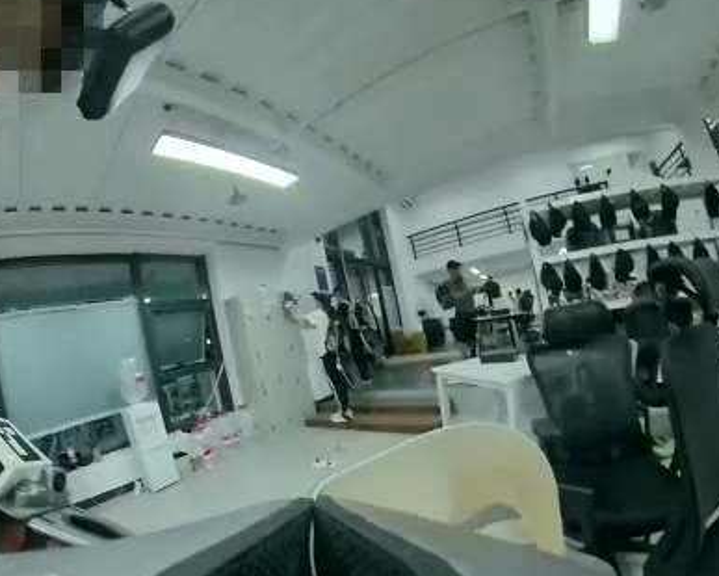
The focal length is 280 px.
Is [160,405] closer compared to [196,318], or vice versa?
[160,405]

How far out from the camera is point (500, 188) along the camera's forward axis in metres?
7.174

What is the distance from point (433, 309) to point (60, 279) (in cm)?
748.5

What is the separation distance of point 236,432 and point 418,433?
2006 millimetres

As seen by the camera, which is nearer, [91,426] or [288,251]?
[91,426]

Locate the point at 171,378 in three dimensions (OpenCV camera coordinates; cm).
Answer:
(-223.4, 100.0, 277.3)

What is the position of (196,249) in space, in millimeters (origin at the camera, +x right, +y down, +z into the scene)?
(-2117, -583, 3393)

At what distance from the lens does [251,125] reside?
1.859 m

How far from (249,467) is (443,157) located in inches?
152.34

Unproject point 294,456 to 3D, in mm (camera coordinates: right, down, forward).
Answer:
(-593, 1588, 2303)

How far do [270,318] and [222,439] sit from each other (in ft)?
5.043

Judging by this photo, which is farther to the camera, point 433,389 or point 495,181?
point 495,181

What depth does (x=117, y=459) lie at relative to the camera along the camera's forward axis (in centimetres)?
172.7

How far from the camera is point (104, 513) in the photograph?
1247mm

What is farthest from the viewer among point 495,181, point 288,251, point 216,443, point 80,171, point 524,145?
point 495,181

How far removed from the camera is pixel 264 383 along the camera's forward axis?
296.0 cm

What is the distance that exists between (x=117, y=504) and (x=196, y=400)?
1.614 metres

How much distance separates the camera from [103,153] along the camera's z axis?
162.5 cm

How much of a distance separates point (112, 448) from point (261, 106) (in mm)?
3453

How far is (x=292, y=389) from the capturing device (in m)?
3.265

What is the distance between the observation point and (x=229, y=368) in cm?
315.8

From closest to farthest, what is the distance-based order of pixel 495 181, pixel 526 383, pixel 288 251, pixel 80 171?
pixel 526 383 < pixel 80 171 < pixel 288 251 < pixel 495 181

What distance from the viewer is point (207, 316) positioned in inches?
132.26
